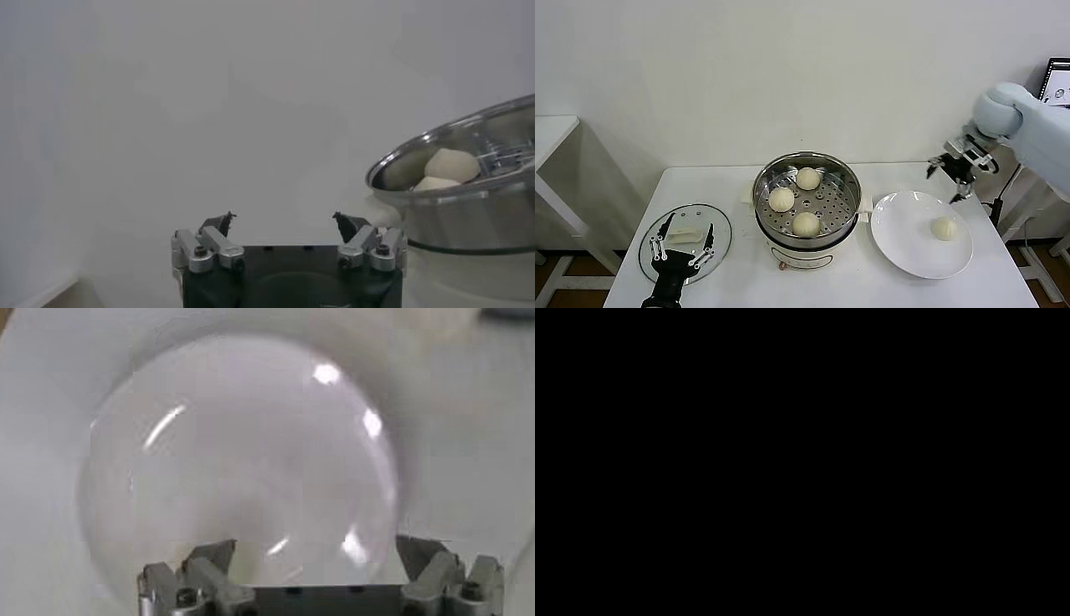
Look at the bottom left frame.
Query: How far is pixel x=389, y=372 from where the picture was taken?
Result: Maybe 45.9 cm.
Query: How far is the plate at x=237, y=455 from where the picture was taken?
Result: Maybe 45.1 cm.
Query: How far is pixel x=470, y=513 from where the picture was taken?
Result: Maybe 48.7 cm.
